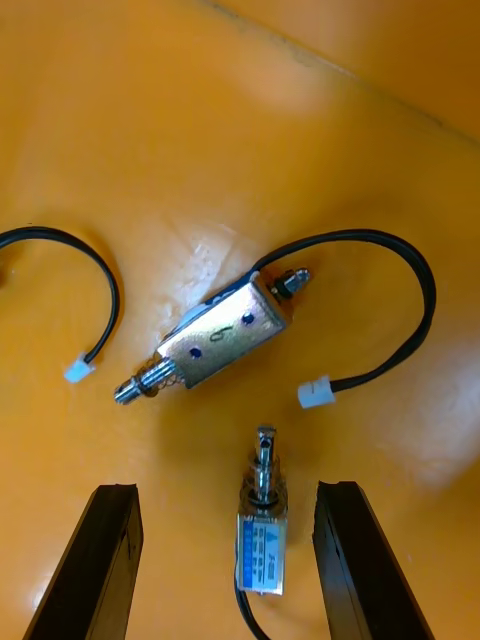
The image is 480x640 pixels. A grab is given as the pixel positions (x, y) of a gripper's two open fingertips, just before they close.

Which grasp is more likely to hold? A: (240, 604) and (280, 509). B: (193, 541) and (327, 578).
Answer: B

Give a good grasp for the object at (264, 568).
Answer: [[204, 487], [328, 502]]

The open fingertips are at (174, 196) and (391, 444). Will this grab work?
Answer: Yes

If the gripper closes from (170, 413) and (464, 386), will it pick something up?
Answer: No

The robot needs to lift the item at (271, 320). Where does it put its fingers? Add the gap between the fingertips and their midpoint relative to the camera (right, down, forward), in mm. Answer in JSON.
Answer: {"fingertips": [[225, 224], [366, 409]], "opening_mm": 59, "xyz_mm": [17, 3, 98]}

